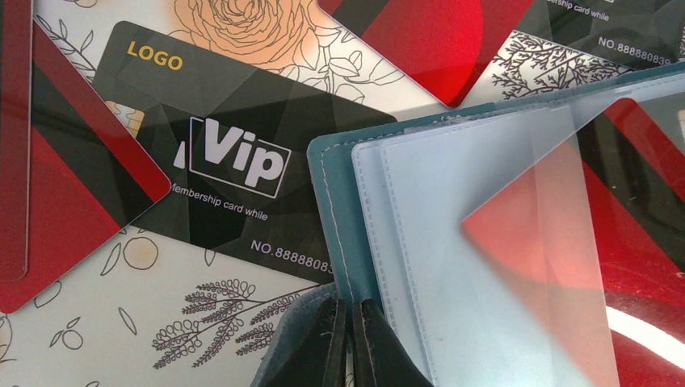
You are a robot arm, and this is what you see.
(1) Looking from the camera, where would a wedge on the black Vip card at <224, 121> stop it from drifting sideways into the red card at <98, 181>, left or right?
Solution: left
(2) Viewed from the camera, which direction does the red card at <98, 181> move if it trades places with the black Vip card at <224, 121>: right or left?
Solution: right
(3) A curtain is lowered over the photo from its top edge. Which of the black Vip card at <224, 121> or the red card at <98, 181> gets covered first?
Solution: the black Vip card
